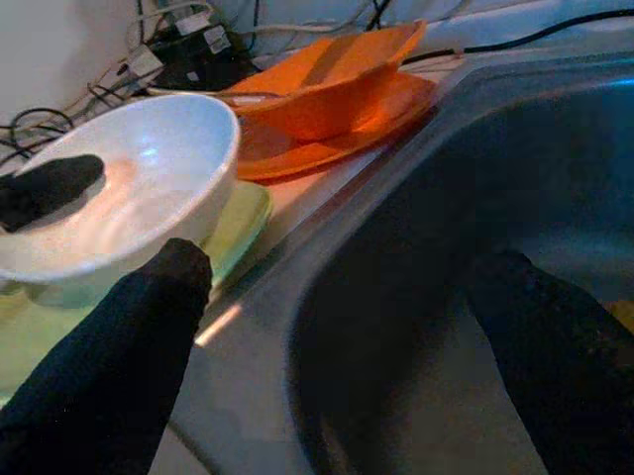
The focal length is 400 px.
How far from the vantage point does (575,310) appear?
69 mm

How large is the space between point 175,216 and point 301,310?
83 mm

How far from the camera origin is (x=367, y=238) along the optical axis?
0.266 meters

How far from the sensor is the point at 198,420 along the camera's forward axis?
0.571ft

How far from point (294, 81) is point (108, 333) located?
418 millimetres

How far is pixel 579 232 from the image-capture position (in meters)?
0.355

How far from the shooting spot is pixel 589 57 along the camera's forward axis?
322mm

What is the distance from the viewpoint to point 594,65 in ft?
1.031

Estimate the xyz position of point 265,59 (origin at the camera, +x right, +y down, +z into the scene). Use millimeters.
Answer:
(-81, -278, 648)

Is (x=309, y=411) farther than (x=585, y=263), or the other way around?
(x=585, y=263)

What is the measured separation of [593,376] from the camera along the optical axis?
6.2cm

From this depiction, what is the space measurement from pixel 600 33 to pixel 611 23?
0.033 feet

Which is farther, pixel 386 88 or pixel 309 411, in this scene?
pixel 386 88

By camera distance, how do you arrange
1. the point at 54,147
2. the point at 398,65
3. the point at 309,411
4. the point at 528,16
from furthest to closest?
the point at 528,16 > the point at 398,65 > the point at 54,147 > the point at 309,411

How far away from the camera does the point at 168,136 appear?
0.912 ft

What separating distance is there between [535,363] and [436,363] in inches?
10.69

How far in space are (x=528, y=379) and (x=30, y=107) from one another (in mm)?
815

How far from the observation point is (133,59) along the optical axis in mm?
640

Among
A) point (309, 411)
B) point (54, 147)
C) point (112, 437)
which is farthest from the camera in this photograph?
point (54, 147)

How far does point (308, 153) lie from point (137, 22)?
1.984ft

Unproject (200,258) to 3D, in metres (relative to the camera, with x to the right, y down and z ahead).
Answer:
(-0.027, 0.007, 0.094)

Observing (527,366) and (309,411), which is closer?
(527,366)

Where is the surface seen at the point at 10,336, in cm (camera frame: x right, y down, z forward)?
(-20.0, 7.0, 26.0)
